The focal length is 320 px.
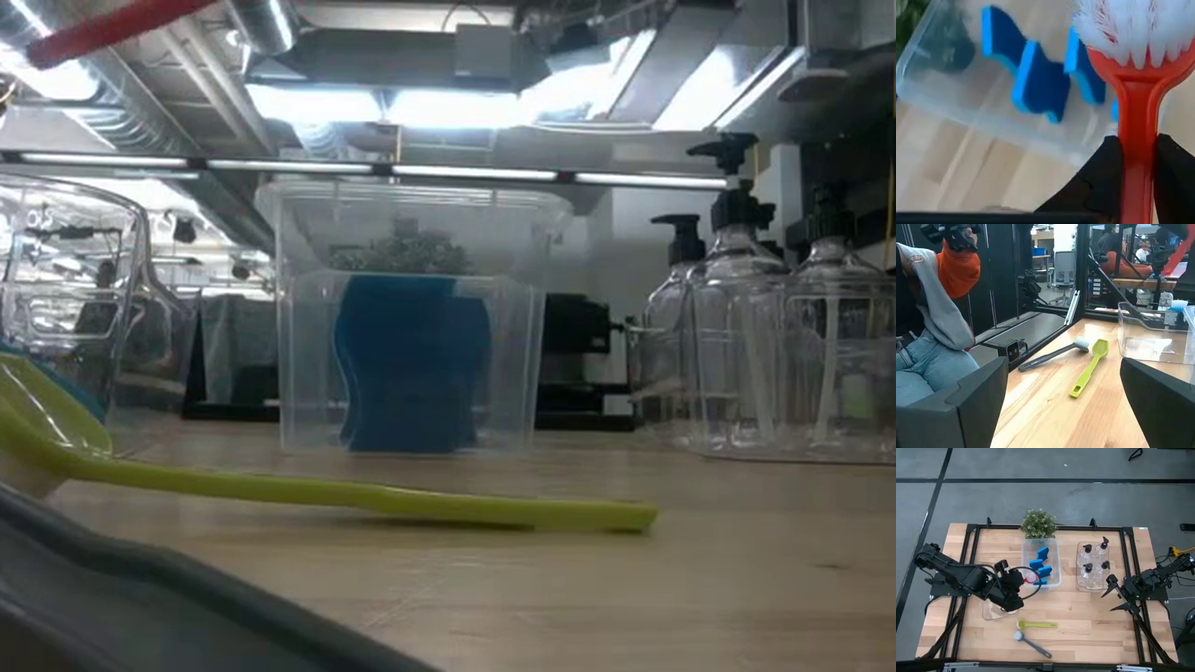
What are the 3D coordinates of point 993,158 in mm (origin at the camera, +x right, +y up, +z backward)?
(-65, -59, -426)

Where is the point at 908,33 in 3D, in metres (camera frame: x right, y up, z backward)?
(-0.140, 0.082, -0.349)

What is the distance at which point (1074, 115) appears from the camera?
403mm

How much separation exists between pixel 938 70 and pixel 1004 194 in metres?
0.167

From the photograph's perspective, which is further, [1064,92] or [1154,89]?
[1064,92]

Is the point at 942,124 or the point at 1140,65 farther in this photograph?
the point at 942,124

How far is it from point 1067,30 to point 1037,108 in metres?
0.148

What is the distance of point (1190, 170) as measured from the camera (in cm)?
7.3

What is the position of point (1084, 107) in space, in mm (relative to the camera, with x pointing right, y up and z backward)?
(51, 6, -401)

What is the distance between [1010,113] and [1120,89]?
1.119 ft

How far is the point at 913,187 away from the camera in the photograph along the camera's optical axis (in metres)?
0.455

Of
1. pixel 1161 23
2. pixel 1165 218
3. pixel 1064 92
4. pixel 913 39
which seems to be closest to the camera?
pixel 1165 218

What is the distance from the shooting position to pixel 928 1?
13.60 inches

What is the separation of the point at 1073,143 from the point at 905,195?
23.7cm

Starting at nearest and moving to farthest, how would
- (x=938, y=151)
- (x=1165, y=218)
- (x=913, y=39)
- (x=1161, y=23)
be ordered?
(x=1165, y=218)
(x=1161, y=23)
(x=913, y=39)
(x=938, y=151)

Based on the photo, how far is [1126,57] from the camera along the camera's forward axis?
0.330 feet

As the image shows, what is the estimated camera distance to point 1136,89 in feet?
0.327

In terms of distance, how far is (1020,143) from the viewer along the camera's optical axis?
419 millimetres

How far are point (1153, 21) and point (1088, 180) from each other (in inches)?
2.20

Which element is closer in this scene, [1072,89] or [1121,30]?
[1121,30]

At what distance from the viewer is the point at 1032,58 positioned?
32.9 cm

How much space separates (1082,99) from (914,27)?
203 mm

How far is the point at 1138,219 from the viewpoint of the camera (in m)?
0.091
